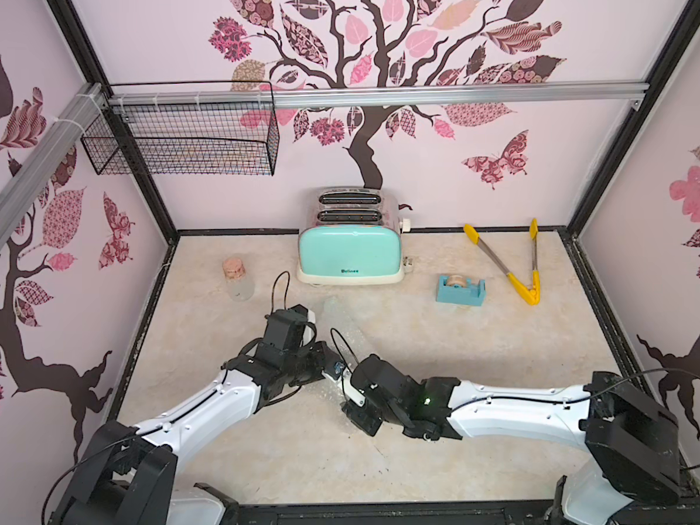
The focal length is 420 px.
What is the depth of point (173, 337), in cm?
101.8
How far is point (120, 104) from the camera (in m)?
0.91
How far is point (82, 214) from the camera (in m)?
0.87
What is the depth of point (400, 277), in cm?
109.9
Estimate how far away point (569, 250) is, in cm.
121.7
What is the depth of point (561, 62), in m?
0.92
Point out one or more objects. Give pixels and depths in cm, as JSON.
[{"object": "black wire basket", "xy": [131, 133], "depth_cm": 100.4}, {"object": "yellow metal kitchen tongs", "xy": [532, 294], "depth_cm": 106.2}, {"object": "small pink lidded jar", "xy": [240, 287], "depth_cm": 106.8}, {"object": "mint green toaster", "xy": [355, 237], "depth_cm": 99.1}]
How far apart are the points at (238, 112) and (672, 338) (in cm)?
101.7
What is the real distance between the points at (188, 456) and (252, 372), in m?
0.15
